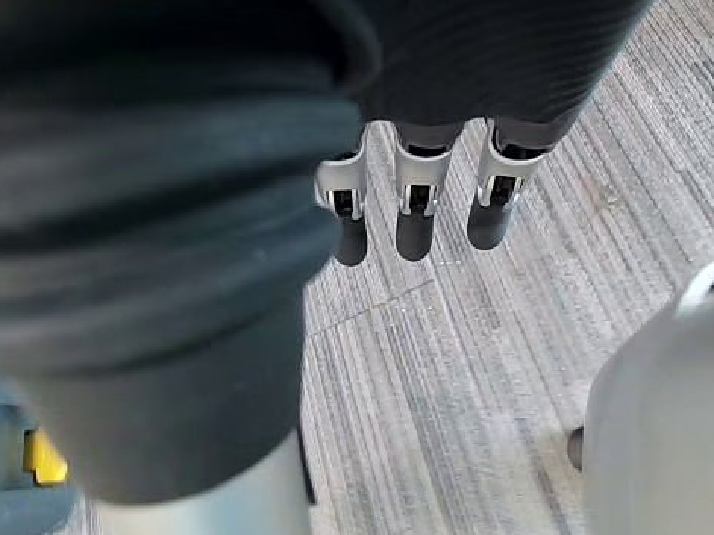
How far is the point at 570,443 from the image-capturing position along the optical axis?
0.49 metres

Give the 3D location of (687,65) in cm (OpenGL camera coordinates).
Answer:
(39.8, 24.3, -52.4)

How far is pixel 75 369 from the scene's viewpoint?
5.1 centimetres

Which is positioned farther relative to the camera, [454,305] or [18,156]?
[454,305]

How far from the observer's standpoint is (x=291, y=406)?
0.07 metres

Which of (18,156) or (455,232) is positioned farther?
(455,232)

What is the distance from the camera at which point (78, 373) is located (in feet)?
0.17

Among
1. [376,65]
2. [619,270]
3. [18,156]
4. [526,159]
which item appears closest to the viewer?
[18,156]

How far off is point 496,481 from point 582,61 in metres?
0.54

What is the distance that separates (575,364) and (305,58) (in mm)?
538

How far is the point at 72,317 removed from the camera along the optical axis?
0.05 m

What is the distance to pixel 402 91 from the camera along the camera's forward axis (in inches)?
3.28

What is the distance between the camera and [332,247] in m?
0.07

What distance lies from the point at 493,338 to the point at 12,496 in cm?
78.9

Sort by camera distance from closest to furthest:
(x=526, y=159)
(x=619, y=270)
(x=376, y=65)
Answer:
(x=376, y=65) → (x=526, y=159) → (x=619, y=270)

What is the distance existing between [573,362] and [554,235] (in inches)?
6.19

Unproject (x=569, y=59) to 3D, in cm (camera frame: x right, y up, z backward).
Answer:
(3.6, 3.5, -7.6)

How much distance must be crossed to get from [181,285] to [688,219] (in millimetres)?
587

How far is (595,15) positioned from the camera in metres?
0.07

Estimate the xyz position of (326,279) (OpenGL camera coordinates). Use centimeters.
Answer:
(-4.5, -1.8, -70.6)

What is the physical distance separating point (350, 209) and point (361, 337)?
0.50 metres

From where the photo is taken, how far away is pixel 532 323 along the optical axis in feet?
1.77

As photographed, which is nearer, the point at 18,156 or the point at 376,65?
the point at 18,156
